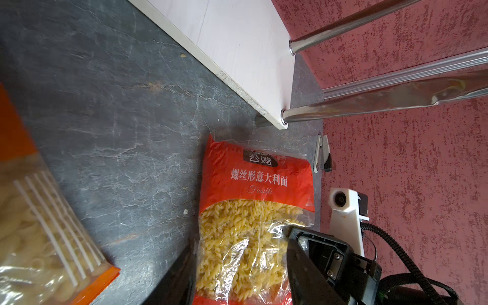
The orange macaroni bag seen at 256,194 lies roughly five inches from the fingertips.
